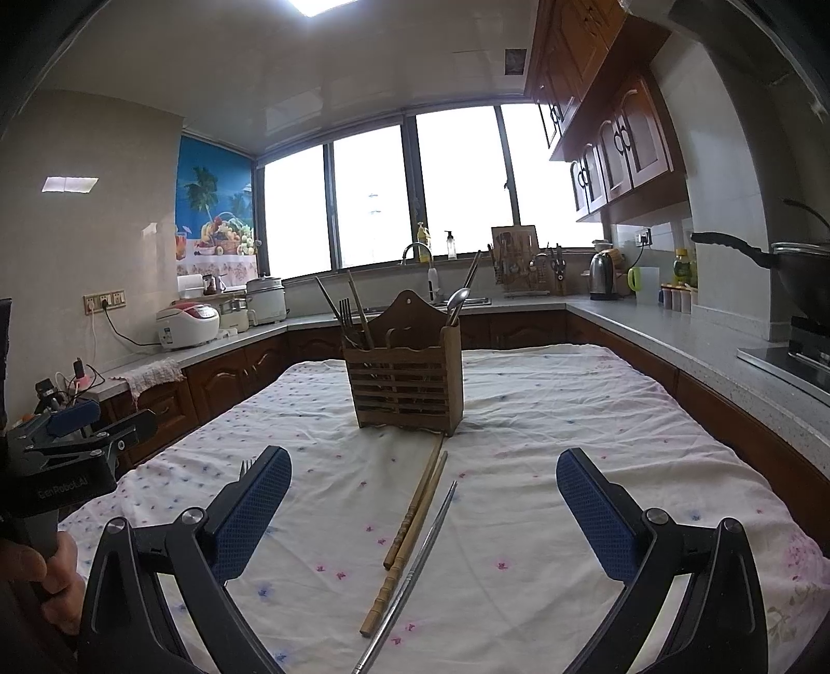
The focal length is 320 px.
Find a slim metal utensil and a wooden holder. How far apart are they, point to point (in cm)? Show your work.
Slim metal utensil: pixel (407, 586), depth ≈ 17.9 cm
Wooden holder: pixel (407, 384), depth ≈ 40.7 cm
Gap across the image ≈ 12.2 cm
Depth gap = 40.7 - 17.9 = 22.8 cm
Distance = √(gap across the image² + depth gap²) = √(12.2² + 22.8²) = 25.9 cm
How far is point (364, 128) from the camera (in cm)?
193.5
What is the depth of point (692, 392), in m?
0.393
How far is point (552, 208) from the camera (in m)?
1.874
